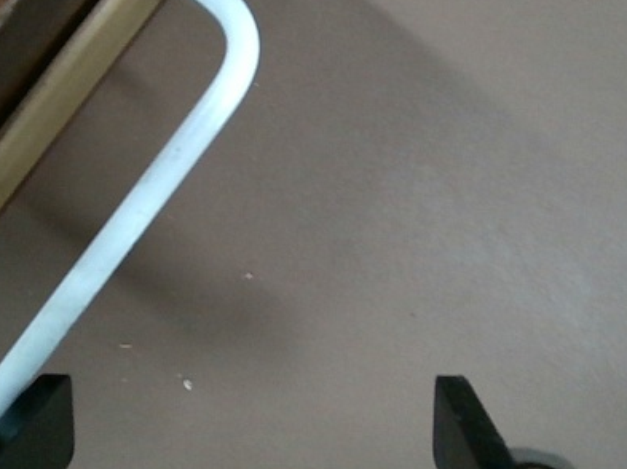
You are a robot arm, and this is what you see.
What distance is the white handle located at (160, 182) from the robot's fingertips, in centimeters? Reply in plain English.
The gap between the jaw tips and the white handle located at (160, 182) is about 7.5 cm.
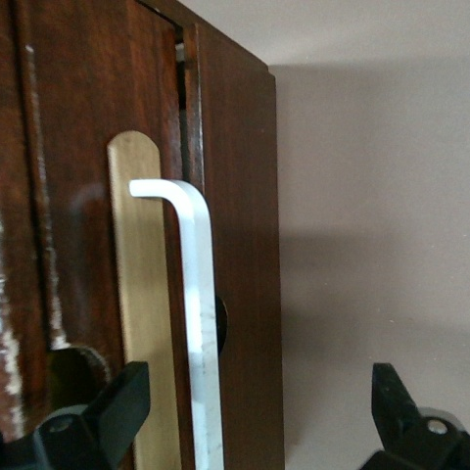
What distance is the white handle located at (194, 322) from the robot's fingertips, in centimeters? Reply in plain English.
The gap between the jaw tips and the white handle located at (194, 322) is about 4.1 cm.
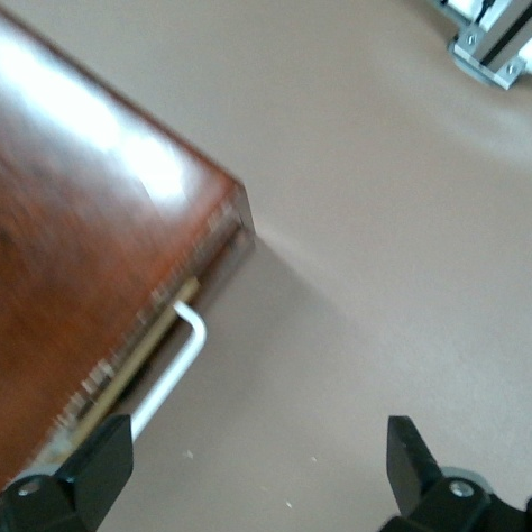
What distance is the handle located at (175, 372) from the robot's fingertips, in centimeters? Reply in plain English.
The gap between the jaw tips and the handle located at (175, 372) is about 16.7 cm.
